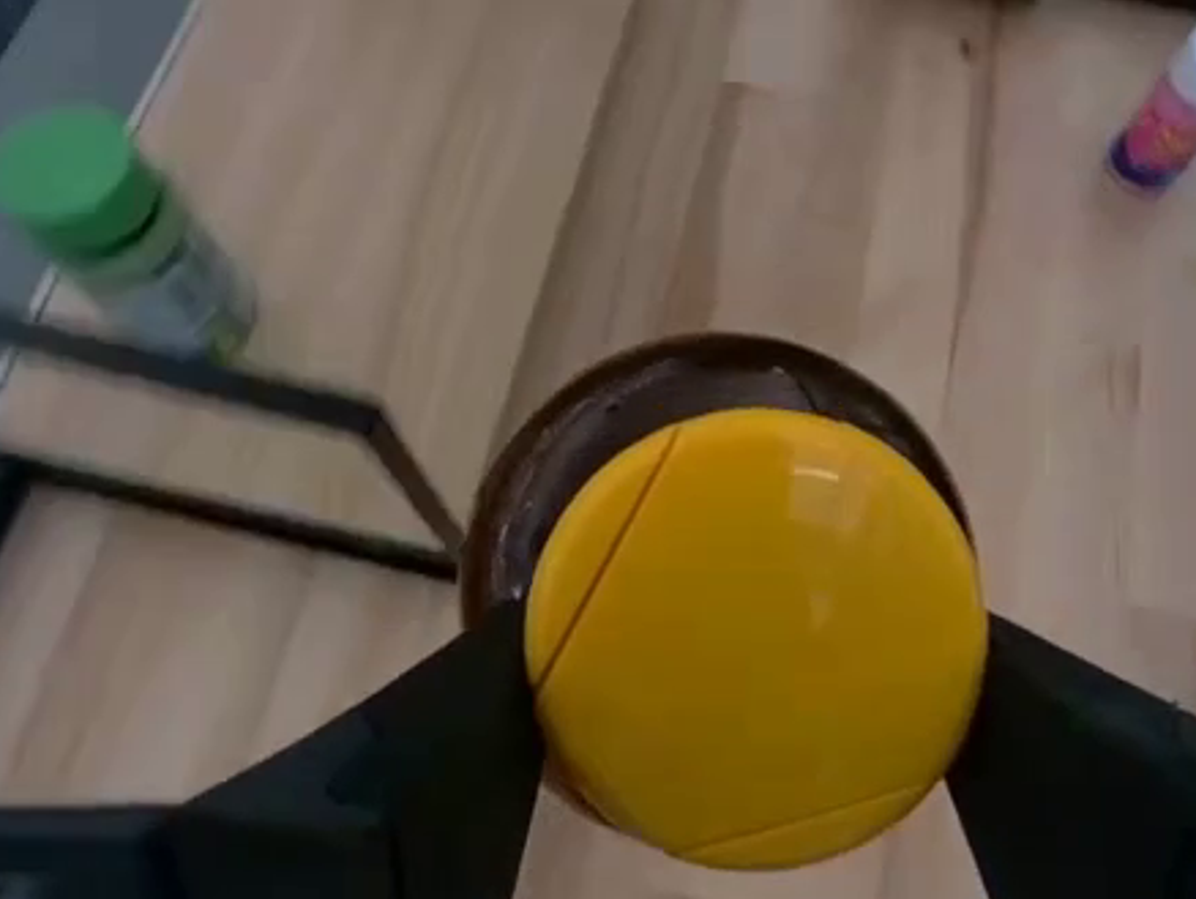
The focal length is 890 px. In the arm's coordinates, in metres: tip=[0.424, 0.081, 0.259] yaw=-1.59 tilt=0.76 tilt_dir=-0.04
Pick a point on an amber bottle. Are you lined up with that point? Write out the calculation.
Amber bottle: at (744, 624)
Where the gripper would land if lowered straight down: (750, 649)
Offset right in the picture ≈ -0.003 m
Offset up in the picture ≈ -0.004 m
Picture right, in the arm's axes = (cos(yaw), sin(yaw)) = (cos(-1.59), sin(-1.59)) = (-0.019, -1.000)
Picture up, in the arm's axes = (-sin(yaw), cos(yaw)) = (1.000, -0.019)
Move = offset right × picture right + offset up × picture up = -0.003 × (-0.019, -1.000) + (-0.004) × (1.000, -0.019) = (-0.004, 0.003) m
Goal = tip + move = (0.424, 0.081) + (-0.004, 0.003) = (0.420, 0.084) m
Distance to move = √((-0.004)² + 0.003²) = 0.005 m
Lined up (within 0.02 m)? 0.005 < 0.02, so yes
